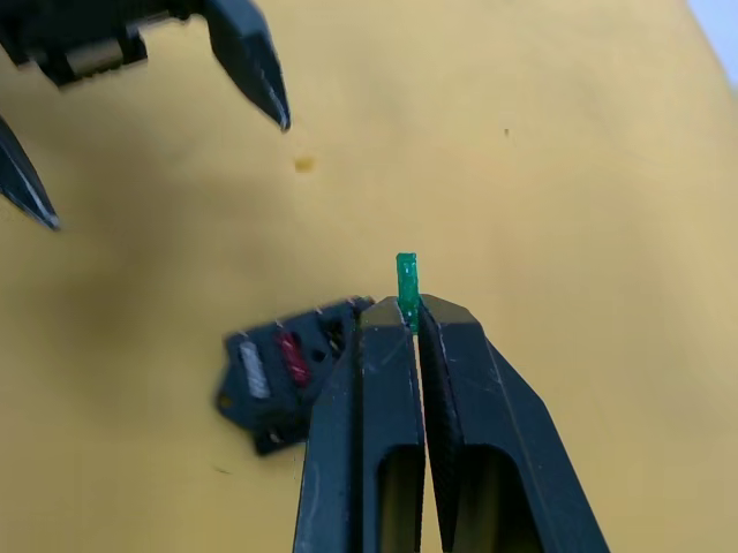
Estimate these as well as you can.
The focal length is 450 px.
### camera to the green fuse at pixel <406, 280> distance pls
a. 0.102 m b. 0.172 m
a

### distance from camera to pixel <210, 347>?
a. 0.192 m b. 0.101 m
a

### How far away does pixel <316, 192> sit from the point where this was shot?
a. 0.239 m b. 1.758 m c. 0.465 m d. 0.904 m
a

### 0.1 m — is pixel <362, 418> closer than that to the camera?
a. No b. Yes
b

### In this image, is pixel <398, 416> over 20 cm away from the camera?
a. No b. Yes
a

